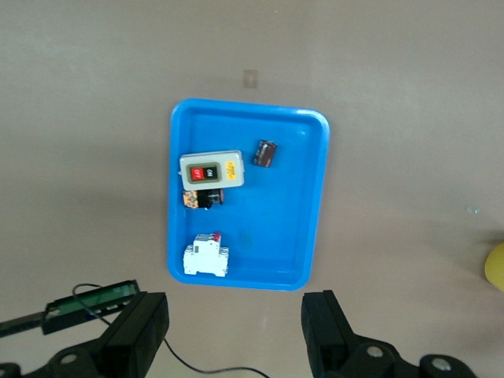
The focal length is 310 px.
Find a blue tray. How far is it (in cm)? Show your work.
Location: (266, 218)
Opposite edges: (237, 287), (252, 104)
Size in the image = sqrt((252 - 237)^2 + (287 - 104)^2) = 184 px
True size: about 33.1 cm
Distance from the camera = focal length * true size / size in the image = 310 * 33.1 / 184 = 55.8 cm
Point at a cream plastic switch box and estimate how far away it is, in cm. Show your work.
Location: (217, 169)
Opposite edges: (179, 173), (243, 168)
Size in the image = sqrt((243 - 179)^2 + (173 - 168)^2) = 64 px
True size: about 10.4 cm
Distance from the camera = focal length * true size / size in the image = 310 * 10.4 / 64 = 50.4 cm
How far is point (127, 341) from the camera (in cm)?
11.4
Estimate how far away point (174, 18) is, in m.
0.490
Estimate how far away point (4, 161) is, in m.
0.542
